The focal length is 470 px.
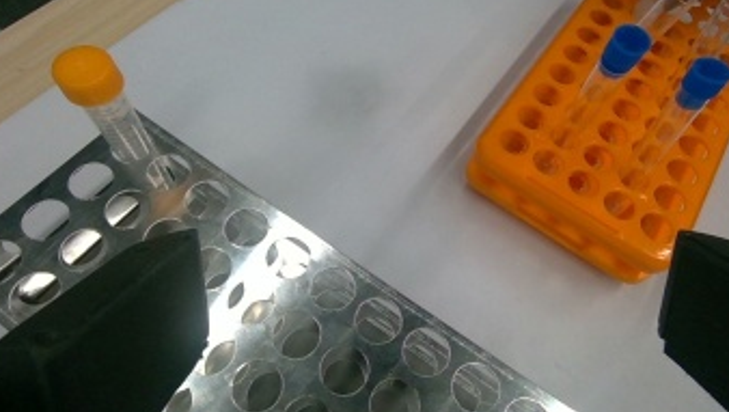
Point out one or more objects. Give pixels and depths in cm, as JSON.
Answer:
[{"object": "orange rack", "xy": [581, 171], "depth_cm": 25.7}, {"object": "metal rack", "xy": [344, 352], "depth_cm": 18.4}]

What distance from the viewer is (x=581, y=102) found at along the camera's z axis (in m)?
0.234

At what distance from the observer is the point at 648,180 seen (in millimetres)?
258

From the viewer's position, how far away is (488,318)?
0.266m

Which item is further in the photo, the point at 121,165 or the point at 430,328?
the point at 121,165

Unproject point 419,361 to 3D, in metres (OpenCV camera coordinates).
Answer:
(0.022, 0.062, 0.184)

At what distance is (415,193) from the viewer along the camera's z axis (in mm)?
303

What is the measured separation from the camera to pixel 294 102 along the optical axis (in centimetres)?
33.2

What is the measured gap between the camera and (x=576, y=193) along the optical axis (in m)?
0.264

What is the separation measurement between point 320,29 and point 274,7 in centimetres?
4.2

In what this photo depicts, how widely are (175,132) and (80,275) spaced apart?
14.4 cm

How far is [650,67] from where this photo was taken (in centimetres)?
30.5

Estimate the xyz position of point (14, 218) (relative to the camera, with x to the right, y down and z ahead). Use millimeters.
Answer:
(-147, 6, 204)

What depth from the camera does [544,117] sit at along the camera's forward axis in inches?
10.79

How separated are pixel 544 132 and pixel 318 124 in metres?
0.148

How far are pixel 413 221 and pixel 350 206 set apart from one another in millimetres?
40

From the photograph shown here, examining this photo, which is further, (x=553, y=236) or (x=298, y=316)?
(x=553, y=236)

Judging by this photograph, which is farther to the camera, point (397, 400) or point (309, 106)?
point (309, 106)
